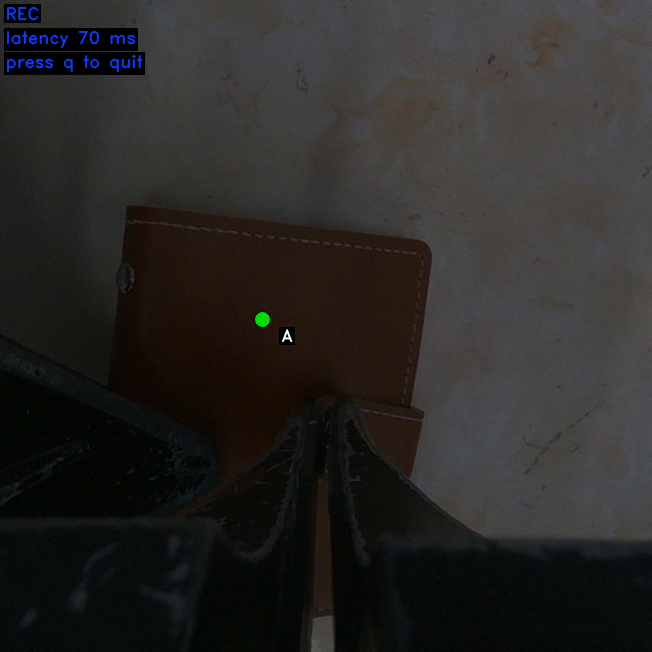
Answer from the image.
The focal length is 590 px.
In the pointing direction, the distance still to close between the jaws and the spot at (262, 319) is 9 millimeters.
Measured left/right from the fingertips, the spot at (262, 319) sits 13 millimeters to the left.
